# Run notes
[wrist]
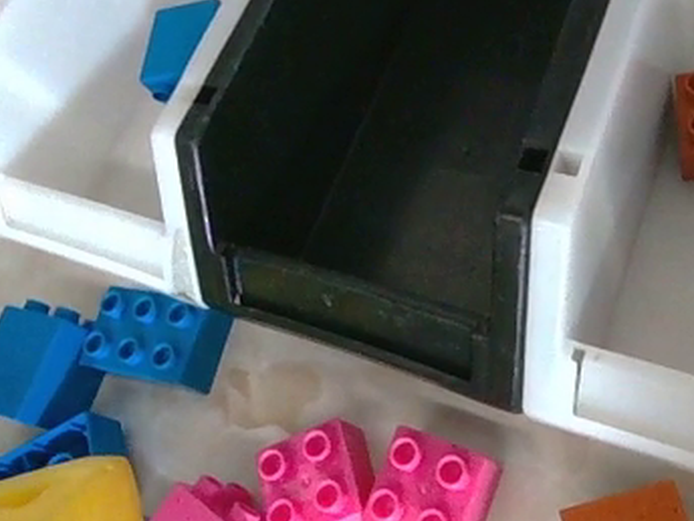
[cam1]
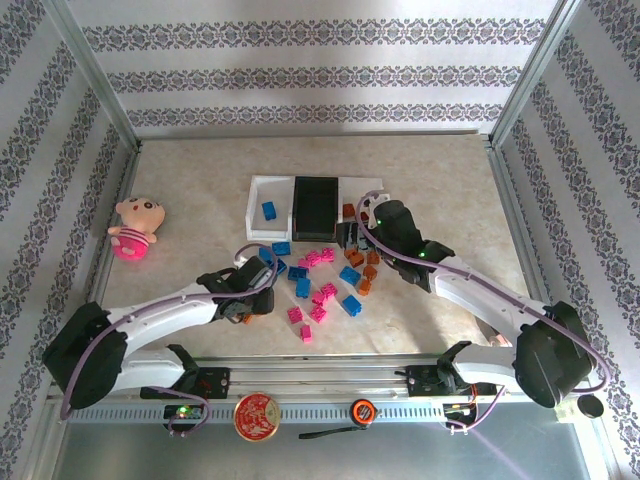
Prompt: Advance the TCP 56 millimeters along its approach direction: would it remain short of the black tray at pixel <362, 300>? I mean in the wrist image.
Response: Yes

